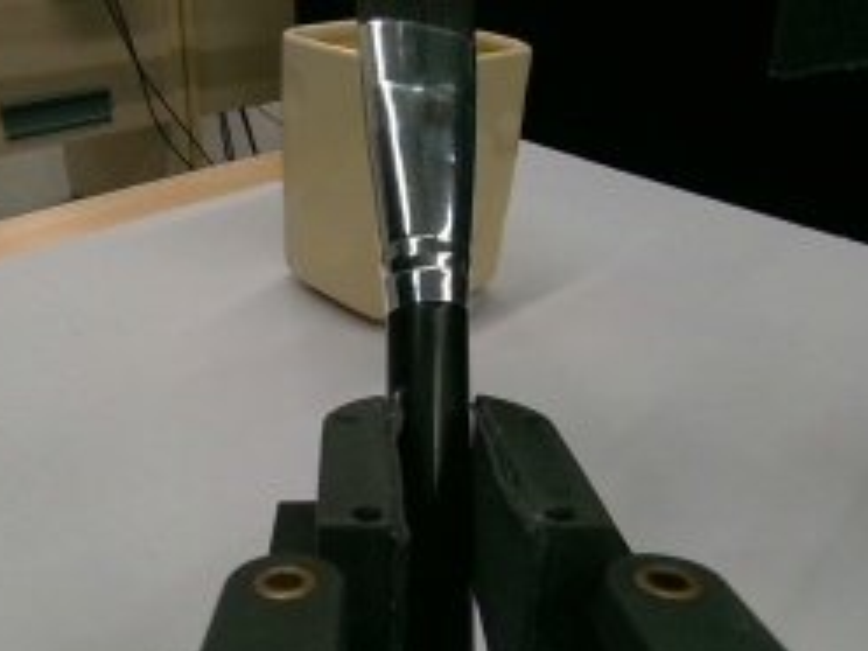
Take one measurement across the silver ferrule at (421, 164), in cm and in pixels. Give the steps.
Real size ~ 1.2 cm
Edge pixels: (372, 164), (470, 164)
Apparent size = 470 - 372 = 98 px
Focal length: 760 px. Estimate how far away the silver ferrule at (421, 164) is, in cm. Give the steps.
Distance = focal length * real size / apparent size = 760 * 1.2 / 98 = 9.3 cm
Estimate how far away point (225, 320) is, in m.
0.34
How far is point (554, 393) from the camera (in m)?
0.30
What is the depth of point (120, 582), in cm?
21.5
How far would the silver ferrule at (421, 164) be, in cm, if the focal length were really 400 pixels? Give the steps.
Distance = focal length * real size / apparent size = 400 * 1.2 / 98 = 4.9 cm
